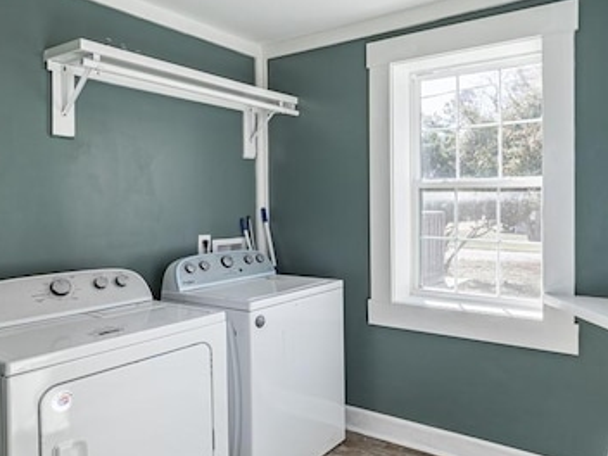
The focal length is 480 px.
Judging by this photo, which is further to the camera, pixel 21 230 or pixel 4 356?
pixel 21 230

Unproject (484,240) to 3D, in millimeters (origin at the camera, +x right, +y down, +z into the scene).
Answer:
(938, 67, 2340)

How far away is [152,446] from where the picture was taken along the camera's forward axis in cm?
181

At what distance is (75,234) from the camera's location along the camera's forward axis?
7.75ft

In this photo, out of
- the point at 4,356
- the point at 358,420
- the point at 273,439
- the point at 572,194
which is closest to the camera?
the point at 4,356

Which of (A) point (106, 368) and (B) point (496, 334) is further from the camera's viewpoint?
(B) point (496, 334)

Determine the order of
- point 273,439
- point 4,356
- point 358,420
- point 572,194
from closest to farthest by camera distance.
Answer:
1. point 4,356
2. point 572,194
3. point 273,439
4. point 358,420

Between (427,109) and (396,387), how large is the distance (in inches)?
60.5

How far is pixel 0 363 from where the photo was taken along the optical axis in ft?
5.02

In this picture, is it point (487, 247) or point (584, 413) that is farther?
point (487, 247)

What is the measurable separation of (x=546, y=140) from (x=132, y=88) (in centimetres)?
200

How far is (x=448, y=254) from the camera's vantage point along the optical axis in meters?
2.50

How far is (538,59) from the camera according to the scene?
6.93ft

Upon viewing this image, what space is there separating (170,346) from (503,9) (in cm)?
203

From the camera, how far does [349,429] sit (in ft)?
9.10

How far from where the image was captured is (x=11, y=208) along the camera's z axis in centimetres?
218

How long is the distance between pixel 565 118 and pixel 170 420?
1982 mm

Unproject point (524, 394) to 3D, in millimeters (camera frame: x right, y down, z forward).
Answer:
(1036, 782, 2114)

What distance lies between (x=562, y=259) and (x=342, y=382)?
1358 mm

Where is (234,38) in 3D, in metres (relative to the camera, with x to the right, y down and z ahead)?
(-0.39, -1.14, 2.95)

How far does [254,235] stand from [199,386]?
4.20ft

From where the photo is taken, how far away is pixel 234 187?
9.79ft

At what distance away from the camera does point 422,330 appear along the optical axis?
8.03ft
